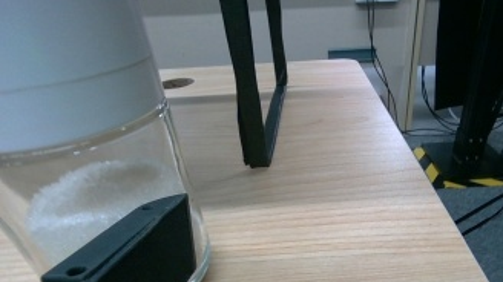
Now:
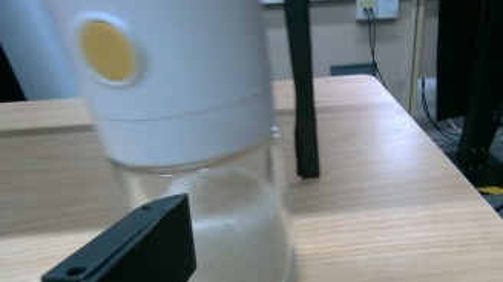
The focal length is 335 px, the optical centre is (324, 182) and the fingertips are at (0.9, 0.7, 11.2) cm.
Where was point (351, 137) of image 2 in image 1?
[315, 124]
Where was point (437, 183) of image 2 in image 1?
[392, 176]
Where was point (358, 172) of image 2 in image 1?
[311, 162]
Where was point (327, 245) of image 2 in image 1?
[255, 242]
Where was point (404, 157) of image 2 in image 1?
[363, 147]
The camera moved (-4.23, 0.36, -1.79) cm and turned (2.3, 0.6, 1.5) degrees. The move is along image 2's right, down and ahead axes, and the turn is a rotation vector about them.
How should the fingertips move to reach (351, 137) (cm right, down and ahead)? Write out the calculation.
In image 1: (315, 124)
Lens distortion: small
Without the rotation = (315, 124) rotated by (-2.3, -0.6, -1.5) degrees = (310, 138)
Parallax in x = 310 − 351 = -41 px
Pixels from centre = 310 − 324 = -14 px
Depth = (focal length × move right − pixels from centre × move ahead) ÷ parallax = (335 × (-4.23) − (-14) × (-1.79)) ÷ (-41) = (-1417.05 − 25.06) ÷ (-41) = -1442.11 ÷ (-41) = 35.2 cm
Right of the camera = (x − centre x) × depth ÷ focal length = (351 − 324) × 35.2 ÷ 335 = 2.8 cm
Down from the camera = (y − centre y) × depth ÷ focal length = (137 − 182) × 35.2 ÷ 335 = -4.7 cm
From the fingertips = (right, down, depth) − fingertips = (2.8, -4.7, 35.2) − (0.9, 0.7, 11.2) = (1.9, -5.4, 24.0) cm
Would the fingertips close on that exact spot? no
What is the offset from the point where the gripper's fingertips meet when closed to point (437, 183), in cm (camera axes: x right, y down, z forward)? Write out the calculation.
In image 1: (392, 176)
Lens distortion: small
Without the rotation = (392, 176) rotated by (-2.3, -0.6, -1.5) degrees = (388, 188)
Parallax in x = 388 − 437 = -49 px
Pixels from centre = 388 − 324 = 64 px
Depth = (focal length × move right − pixels from centre × move ahead) ÷ parallax = (335 × (-4.23) − 64 × (-1.79)) ÷ (-49) = (-1417.05 − (-114.56)) ÷ (-49) = -1302.49 ÷ (-49) = 26.6 cm
Right of the camera = (x − centre x) × depth ÷ focal length = (437 − 324) × 26.6 ÷ 335 = 9.0 cm
Down from the camera = (y − centre y) × depth ÷ focal length = (183 − 182) × 26.6 ÷ 335 = 0.1 cm
From the fingertips = (right, down, depth) − fingertips = (9.0, 0.1, 26.6) − (0.9, 0.7, 11.2) = (8.1, -0.6, 15.4) cm
Would the fingertips close on that exact spot? no
